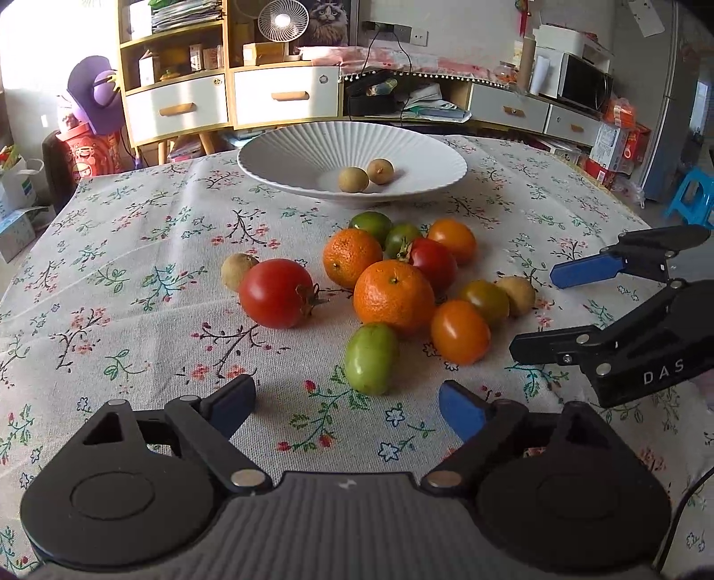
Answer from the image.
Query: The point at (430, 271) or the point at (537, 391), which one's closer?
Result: point at (537, 391)
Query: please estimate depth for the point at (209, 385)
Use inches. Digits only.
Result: 6.0
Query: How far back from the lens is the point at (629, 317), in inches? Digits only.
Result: 4.3
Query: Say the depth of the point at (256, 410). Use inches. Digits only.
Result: 5.7
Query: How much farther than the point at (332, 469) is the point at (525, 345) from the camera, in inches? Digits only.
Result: 1.0
